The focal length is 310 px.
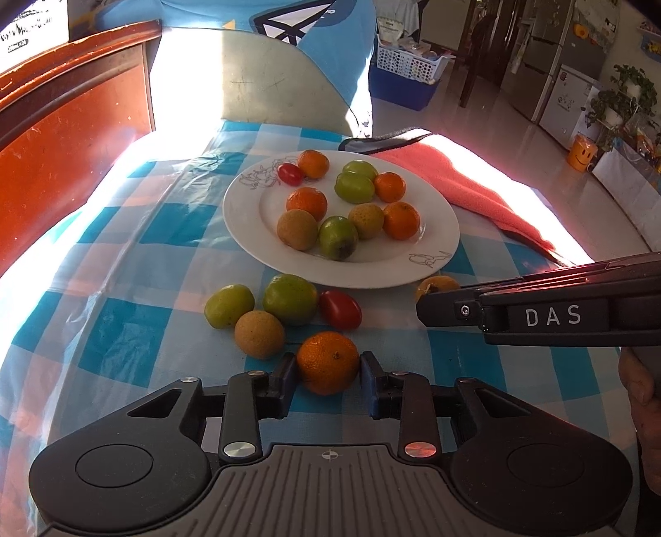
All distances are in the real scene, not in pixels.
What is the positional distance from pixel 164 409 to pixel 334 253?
15.3 centimetres

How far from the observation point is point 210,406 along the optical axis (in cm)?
9.5

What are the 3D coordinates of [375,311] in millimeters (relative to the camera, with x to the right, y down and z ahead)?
(29, 17, 201)

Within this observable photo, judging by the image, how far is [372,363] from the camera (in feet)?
0.42

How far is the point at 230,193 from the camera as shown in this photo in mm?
249

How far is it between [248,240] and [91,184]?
243 millimetres

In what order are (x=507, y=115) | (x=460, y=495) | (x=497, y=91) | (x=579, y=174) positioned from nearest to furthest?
(x=460, y=495) < (x=579, y=174) < (x=507, y=115) < (x=497, y=91)

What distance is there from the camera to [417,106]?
150.8cm

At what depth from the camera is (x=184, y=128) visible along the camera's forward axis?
366 mm

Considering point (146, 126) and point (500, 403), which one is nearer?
point (500, 403)

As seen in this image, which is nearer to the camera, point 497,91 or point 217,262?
point 217,262

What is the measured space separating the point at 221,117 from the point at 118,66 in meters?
0.18

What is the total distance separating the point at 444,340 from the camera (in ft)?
0.63

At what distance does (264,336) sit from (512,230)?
26.8 centimetres

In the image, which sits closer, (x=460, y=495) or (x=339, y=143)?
(x=460, y=495)

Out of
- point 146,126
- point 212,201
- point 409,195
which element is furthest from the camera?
point 146,126

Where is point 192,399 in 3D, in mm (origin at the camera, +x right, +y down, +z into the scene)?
(-42, 34, 82)

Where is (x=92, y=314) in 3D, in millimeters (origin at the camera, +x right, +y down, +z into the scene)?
(-169, 20, 169)

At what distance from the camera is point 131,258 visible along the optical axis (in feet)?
0.67

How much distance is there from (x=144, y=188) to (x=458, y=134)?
1625mm

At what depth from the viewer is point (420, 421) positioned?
7.2 cm

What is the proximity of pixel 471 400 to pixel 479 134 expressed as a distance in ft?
6.25

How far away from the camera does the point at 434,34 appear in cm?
297.4
